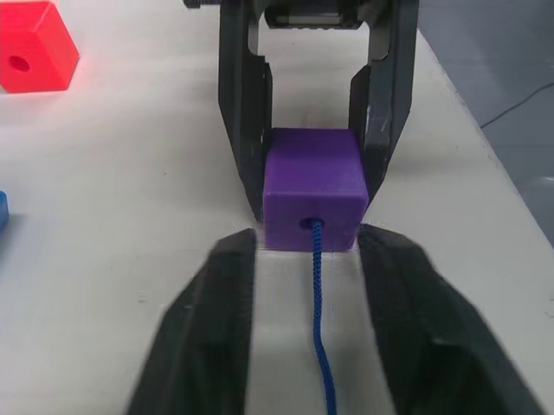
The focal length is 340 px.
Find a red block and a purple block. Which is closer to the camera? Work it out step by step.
Red block: at (39, 55), depth ~ 14.8 cm
Purple block: at (314, 173), depth ~ 9.8 cm
Compare the depths: 9.8 < 14.8
Closer: purple block
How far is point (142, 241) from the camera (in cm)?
11.7
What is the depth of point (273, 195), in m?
0.094
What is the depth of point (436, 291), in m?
0.065
